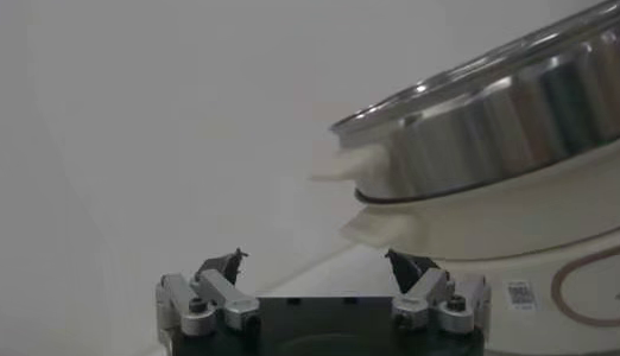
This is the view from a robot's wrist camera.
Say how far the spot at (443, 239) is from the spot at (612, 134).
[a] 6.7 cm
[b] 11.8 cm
b
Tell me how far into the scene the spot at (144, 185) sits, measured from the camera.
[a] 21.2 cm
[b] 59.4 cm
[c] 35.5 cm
b
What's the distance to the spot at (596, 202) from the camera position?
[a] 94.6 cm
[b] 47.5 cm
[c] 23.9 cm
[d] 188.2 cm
c
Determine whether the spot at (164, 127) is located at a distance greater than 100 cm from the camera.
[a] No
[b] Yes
a
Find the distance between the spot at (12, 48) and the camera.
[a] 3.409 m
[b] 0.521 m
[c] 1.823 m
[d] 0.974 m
b
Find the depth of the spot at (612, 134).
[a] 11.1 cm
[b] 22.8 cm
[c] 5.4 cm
b
